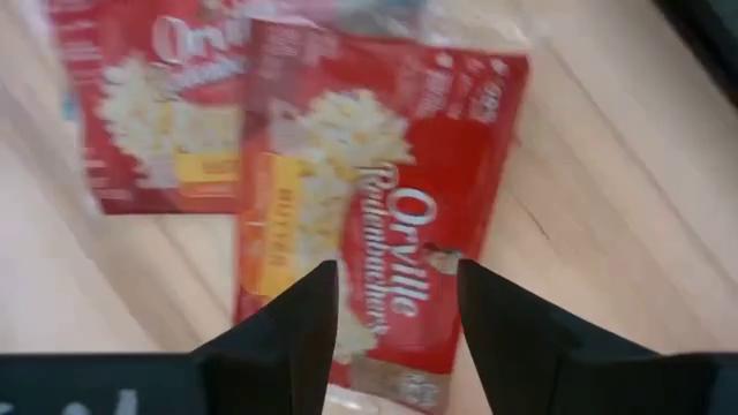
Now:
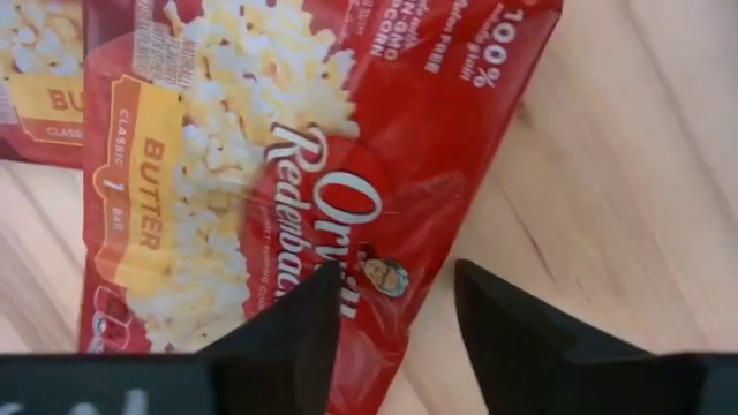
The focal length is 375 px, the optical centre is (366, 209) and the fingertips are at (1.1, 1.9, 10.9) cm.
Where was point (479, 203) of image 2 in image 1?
[500, 203]
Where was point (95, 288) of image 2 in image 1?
[242, 299]
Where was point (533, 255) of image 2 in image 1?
[542, 237]
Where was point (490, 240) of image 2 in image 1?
[512, 229]
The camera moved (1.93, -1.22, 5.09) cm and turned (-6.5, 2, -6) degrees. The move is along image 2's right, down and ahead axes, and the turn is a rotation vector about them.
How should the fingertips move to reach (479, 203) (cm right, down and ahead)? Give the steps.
Same point in image 1: (500, 203)
Lens distortion: small
Corrected for the turn = (500, 203) rotated by (6.5, -2, 6) degrees = (488, 174)
Parallax in y = 174 - 203 = -29 px
Pixels from centre = 174 - 209 = -35 px
Depth = (focal length × move down - pixels from centre × move ahead) / parallax = (375 × (-1.22) - (-35) × 5.09) / (-29) = (-457.5 - (-178.15)) / (-29) = -279.35 / (-29) = 9.6 cm
Right of the camera = (x - centre x) × depth / focal length = (479 - 366) × 9.6 / 375 = 2.9 cm
Down from the camera = (y - centre y) × depth / focal length = (203 - 209) × 9.6 / 375 = -0.2 cm
From the fingertips = (right, down, depth) - fingertips = (2.9, -0.2, 9.6) - (1.1, 1.9, 10.9) = (1.8, -2.1, -1.3) cm
Would the fingertips close on that exact spot? no
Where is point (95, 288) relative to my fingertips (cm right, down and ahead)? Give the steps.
Same point in image 1: (242, 299)
Lens distortion: small
Corrected for the turn = (242, 299) rotated by (6.5, -2, 6) degrees = (223, 242)
Parallax in x = 223 - 95 = 128 px
Pixels from centre = 223 - 366 = -143 px
Depth = (focal length × move right - pixels from centre × move ahead) / parallax = (375 × 1.93 - (-143) × 5.09) / 128 = (723.75 - (-727.87)) / 128 = 1451.62 / 128 = 11.3 cm
Right of the camera = (x - centre x) × depth / focal length = (95 - 366) × 11.3 / 375 = -8.2 cm
Down from the camera = (y - centre y) × depth / focal length = (288 - 209) × 11.3 / 375 = 2.4 cm
From the fingertips = (right, down, depth) - fingertips = (-8.2, 2.4, 11.3) - (1.1, 1.9, 10.9) = (-9.3, 0.5, 0.4) cm
Would the fingertips close on that exact spot? no
